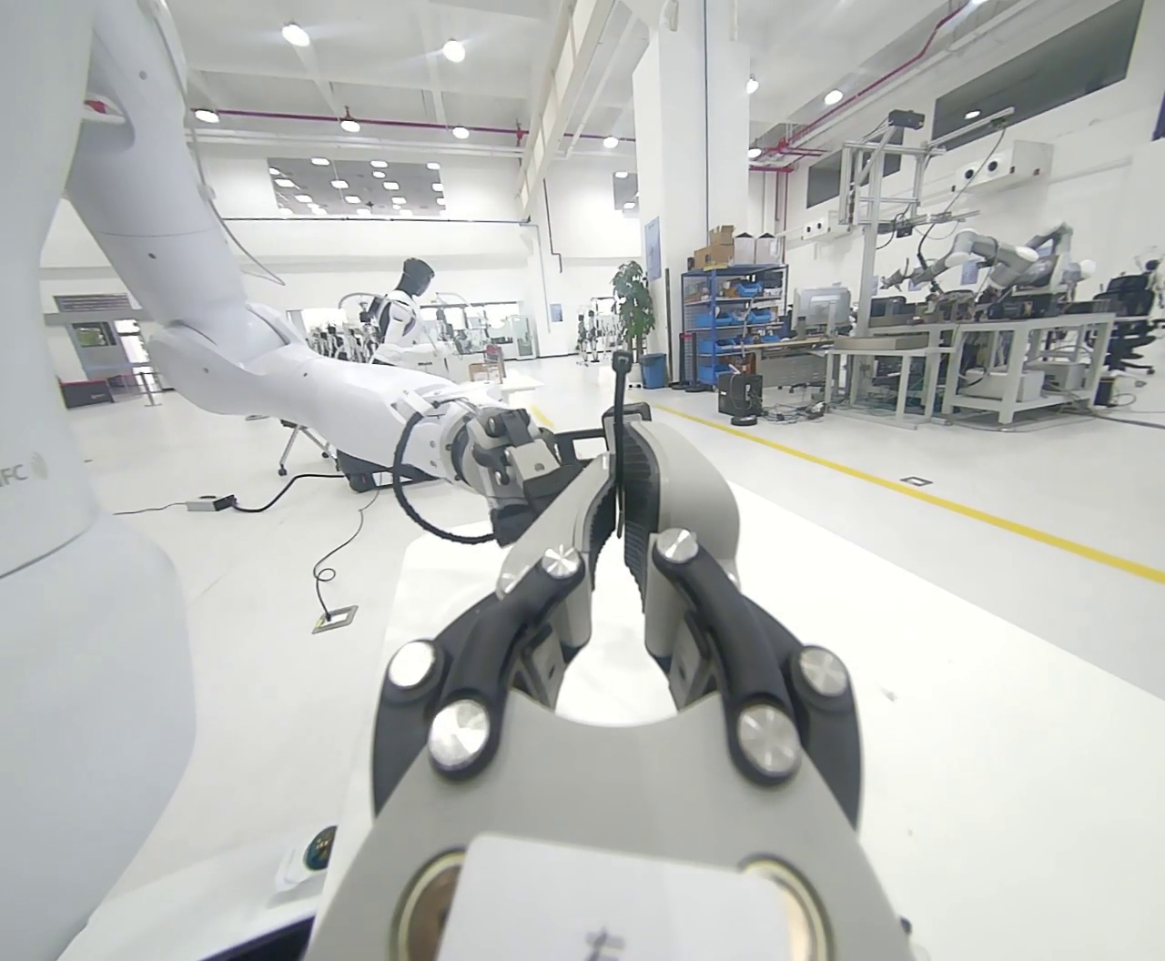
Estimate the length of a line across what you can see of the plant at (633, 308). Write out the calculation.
Actual span ≈ 127.3 cm
Edge pixels: (627, 262), (641, 355)
Span in the image = √((641 - 627)² + (355 - 262)²) = 94 px
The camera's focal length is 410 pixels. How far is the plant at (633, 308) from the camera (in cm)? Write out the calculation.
Depth = focal length · actual span / span in the image = 410 · 127.3 / 94 = 555.2 cm
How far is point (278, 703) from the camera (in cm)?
120.1
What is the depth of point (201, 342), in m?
0.402
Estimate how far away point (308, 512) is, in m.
2.477
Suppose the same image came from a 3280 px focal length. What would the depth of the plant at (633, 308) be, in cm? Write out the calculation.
Depth = focal length · actual span / span in the image = 3280 · 127.3 / 94 = 4442.0 cm
